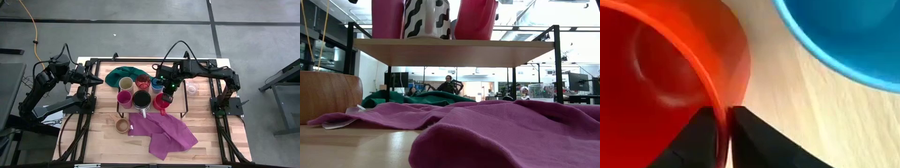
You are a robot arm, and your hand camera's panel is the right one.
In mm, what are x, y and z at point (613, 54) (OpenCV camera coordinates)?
(-69, -15, 157)

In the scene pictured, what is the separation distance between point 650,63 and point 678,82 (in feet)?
0.059

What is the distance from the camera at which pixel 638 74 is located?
170mm

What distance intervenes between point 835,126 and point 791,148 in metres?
0.123

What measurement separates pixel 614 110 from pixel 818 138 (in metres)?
0.113

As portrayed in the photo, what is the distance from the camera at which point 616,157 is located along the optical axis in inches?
5.34

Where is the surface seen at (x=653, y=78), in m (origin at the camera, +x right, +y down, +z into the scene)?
(-0.052, -0.003, 0.173)

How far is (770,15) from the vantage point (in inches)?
7.37

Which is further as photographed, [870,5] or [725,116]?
[870,5]

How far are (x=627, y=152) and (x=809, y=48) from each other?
0.096 meters

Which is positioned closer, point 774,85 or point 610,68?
point 610,68

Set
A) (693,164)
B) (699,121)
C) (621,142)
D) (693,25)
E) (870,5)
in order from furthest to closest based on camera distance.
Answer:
(870,5)
(621,142)
(693,25)
(699,121)
(693,164)

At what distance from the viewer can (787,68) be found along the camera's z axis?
191mm

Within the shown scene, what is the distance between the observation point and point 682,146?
74 mm

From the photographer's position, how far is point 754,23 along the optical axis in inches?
7.42

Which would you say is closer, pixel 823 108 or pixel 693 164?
pixel 693 164

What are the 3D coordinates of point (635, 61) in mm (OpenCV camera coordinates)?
(-62, -12, 170)

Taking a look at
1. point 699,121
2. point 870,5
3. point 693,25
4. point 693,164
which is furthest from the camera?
point 870,5

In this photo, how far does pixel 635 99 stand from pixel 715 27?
0.064m

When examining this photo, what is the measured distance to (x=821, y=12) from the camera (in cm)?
18.5

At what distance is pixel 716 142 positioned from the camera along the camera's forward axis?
9.2 centimetres

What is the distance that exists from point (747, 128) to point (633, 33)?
0.346 ft

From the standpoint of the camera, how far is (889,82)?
87mm
